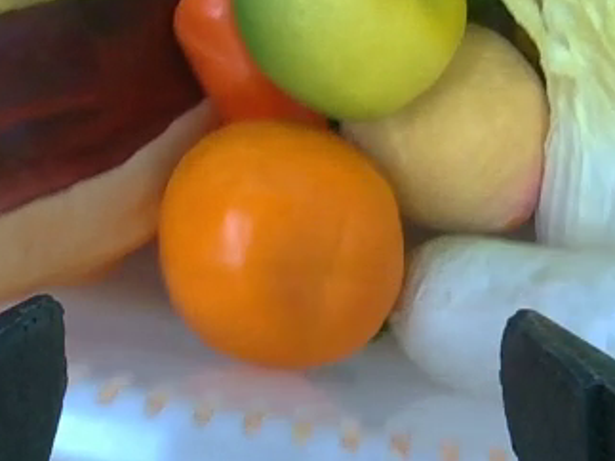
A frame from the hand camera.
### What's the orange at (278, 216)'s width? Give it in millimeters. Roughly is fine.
75

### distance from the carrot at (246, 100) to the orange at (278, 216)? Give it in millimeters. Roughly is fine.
49

